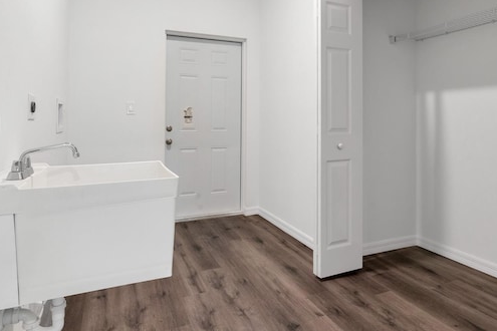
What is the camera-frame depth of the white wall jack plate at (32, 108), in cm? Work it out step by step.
Opposite edges: (31, 94), (30, 120)
True size across the view ≈ 12.9 cm
Size in pixels = √((31 − 30)² + (120 − 94)²) = 26 px
Focal length ≈ 320 px
Distance = focal length × true size ÷ size in pixels = 320 × 12.9 ÷ 26 = 158.8 cm
